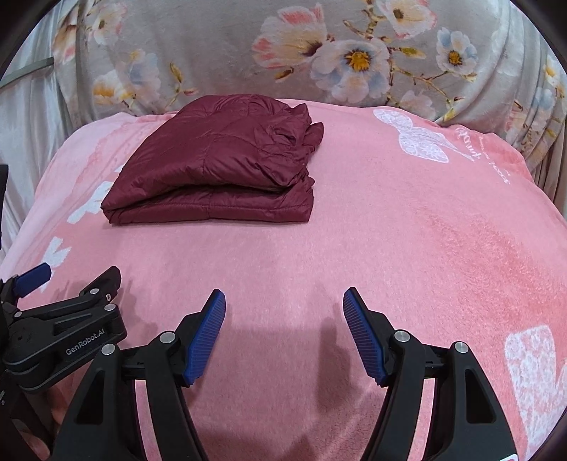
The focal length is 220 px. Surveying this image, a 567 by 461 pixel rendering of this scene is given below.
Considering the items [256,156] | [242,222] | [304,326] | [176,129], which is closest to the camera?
[304,326]

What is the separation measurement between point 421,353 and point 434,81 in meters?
0.673

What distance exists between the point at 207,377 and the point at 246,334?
3.8 cm

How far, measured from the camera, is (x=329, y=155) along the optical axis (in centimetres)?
30.1

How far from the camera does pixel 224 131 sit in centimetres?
19.5

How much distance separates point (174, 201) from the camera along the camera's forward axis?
195 millimetres

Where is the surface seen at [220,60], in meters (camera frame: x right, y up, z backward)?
(-0.156, 0.429, -0.384)

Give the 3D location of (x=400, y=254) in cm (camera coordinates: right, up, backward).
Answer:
(9.8, -1.4, -16.7)

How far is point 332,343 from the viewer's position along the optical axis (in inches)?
4.75

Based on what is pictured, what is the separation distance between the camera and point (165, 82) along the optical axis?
0.418 meters

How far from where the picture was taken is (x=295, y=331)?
128mm

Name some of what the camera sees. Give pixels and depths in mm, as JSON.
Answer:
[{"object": "grey floral throw", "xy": [319, 53], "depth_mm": 380}]

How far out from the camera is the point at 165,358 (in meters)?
0.060

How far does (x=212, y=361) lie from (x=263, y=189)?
0.141 meters

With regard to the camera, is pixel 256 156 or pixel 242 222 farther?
pixel 242 222

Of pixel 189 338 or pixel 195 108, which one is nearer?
pixel 189 338

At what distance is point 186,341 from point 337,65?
0.595 metres

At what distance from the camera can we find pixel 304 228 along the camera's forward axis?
193 mm
